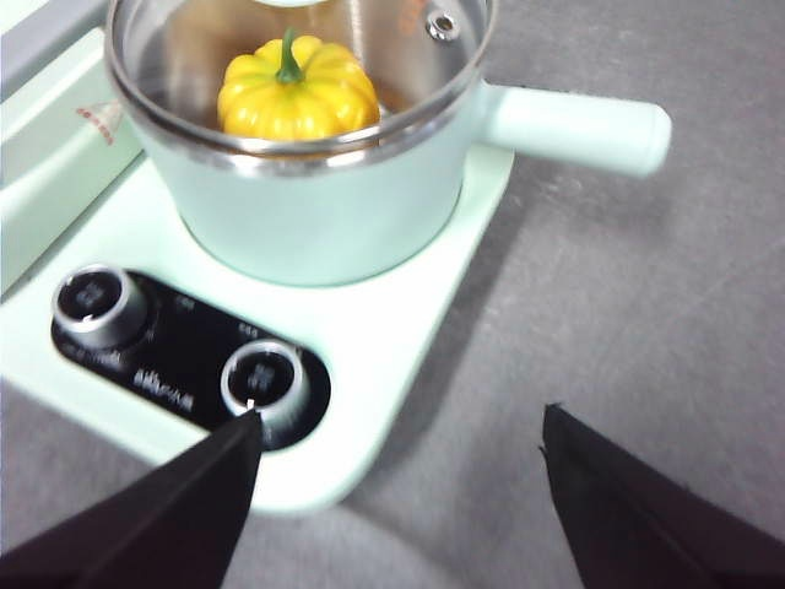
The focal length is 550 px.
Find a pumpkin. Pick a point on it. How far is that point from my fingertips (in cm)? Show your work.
Where the fingertips would meet: pixel (406, 425), depth ≈ 12.3 cm
Pumpkin: pixel (297, 90), depth ≈ 26.2 cm
Forward = object depth − fingertip depth = 26.2 − 12.3 = 13.9 cm
Right of the fingertips ≈ -5.0 cm
Down from the fingertips ≈ -12.5 cm
Total distance = √(forward² + right² + down²) = √(13.9² + (-5.0)² + (-12.5)²) = 19.4 cm
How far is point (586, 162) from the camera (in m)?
0.25
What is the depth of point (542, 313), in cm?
32.5
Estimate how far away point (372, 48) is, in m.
0.28
